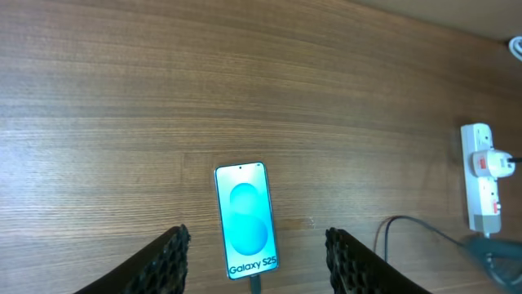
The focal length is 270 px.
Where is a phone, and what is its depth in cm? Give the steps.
Location: (241, 179)
Edge pixels: (239, 164), (254, 274)
Size in pixels = √((254 − 239)² + (274 − 164)²) = 111 px
Physical size ≈ 14.3 cm
Depth = focal length × physical size ÷ size in pixels = 270 × 14.3 ÷ 111 = 34.8 cm
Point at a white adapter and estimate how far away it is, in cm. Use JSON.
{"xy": [488, 164], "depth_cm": 46.1}
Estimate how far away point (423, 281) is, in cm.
44.0
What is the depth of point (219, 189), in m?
0.341
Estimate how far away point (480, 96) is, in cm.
55.5
